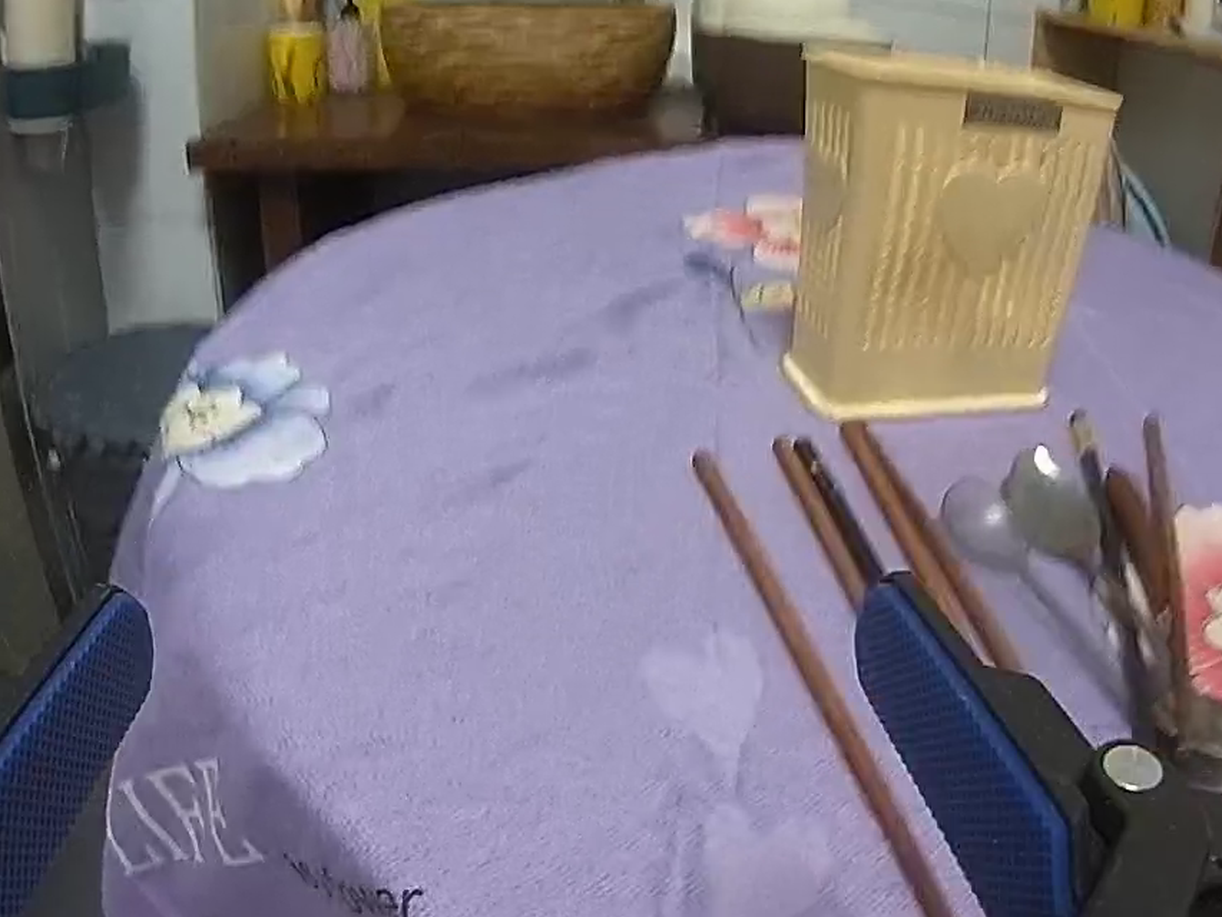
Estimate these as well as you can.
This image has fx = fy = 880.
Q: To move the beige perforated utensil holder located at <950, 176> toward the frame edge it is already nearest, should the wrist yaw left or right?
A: left
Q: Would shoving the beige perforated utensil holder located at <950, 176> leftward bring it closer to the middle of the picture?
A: yes
